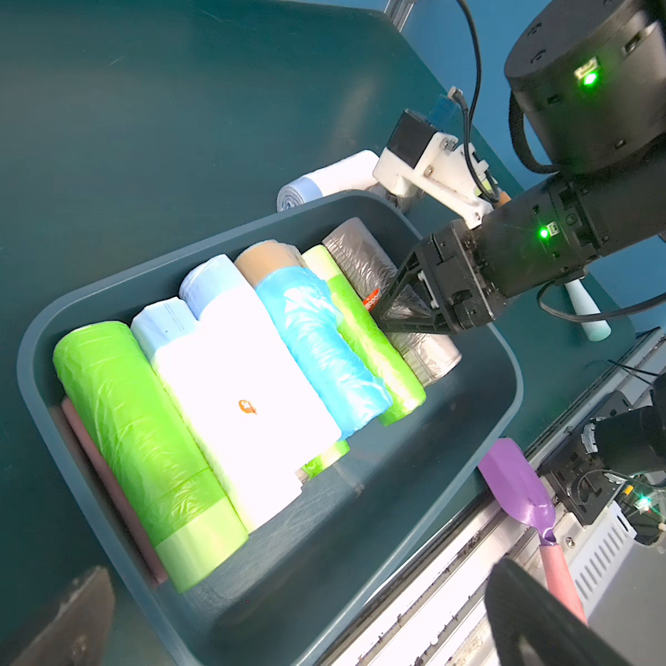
Prompt: How far in front of the end effector tip, along its axis, is the storage box seen at column 29, row 368? Tell me briefly.
Response: Around 4.8 inches forward.

Prompt: What's the sideways correction so the jaws line up with the storage box seen at column 29, row 368? Tell me briefly.
Response: I'd say 5.8 inches left.

